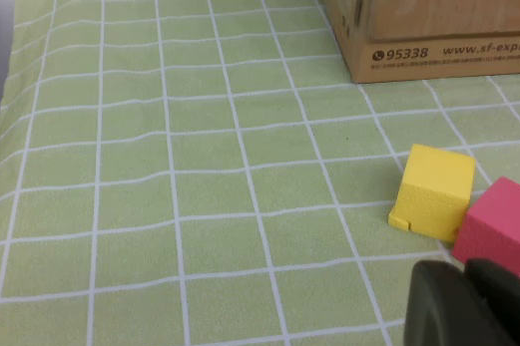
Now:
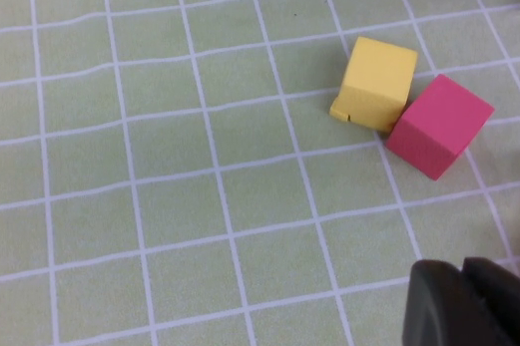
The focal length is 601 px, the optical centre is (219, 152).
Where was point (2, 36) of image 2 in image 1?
[67, 149]
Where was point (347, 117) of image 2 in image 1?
[408, 224]
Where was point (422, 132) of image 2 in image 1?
[491, 227]
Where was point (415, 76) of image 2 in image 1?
[474, 190]
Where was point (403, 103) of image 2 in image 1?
[466, 202]
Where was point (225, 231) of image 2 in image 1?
[279, 332]
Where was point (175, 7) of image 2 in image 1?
[231, 130]
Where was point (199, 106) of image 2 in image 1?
[252, 211]
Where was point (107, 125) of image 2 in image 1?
[159, 225]
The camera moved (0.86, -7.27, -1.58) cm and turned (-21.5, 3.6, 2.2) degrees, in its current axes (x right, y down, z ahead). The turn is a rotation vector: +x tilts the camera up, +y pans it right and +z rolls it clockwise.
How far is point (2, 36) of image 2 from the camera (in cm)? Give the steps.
Match in image 1: (67, 149)
Lens distortion: small
Without the rotation = (67, 149) rotated by (21.5, -3.6, -2.2) degrees = (8, -83)
Parallax in y = -83 - 36 = -119 px
Pixels from centre = -83 - 152 = -235 px
Depth = (focal length * move down - pixels from centre * move ahead) / parallax = (601 * (-7.27) - (-235) * (-1.58)) / (-119) = (-4369.27 - 371.3) / (-119) = -4740.57 / (-119) = 39.8 cm
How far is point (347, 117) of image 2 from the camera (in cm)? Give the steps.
Match in image 1: (408, 224)
Lens distortion: small
Without the rotation = (408, 224) rotated by (21.5, -3.6, -2.2) degrees = (370, -11)
Parallax in y = -11 - 117 = -128 px
Pixels from centre = -11 - 152 = -163 px
Depth = (focal length * move down - pixels from centre * move ahead) / parallax = (601 * (-7.27) - (-163) * (-1.58)) / (-128) = (-4369.27 - 257.54) / (-128) = -4626.81 / (-128) = 36.1 cm
